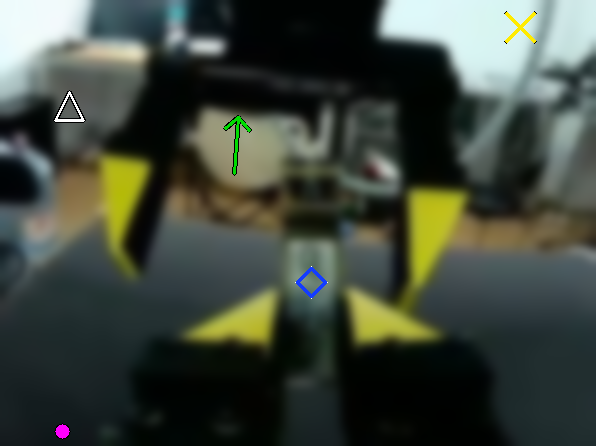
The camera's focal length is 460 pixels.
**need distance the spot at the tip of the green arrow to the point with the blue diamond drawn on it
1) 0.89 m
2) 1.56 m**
2

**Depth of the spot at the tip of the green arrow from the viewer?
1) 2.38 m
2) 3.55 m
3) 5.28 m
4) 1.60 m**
4

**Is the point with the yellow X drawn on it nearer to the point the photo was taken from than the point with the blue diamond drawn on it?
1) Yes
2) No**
2

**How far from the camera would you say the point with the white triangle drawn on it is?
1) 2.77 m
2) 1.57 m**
1

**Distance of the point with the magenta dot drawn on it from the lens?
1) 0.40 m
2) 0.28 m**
2

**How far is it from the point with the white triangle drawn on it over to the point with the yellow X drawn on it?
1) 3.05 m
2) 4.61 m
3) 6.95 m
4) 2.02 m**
1

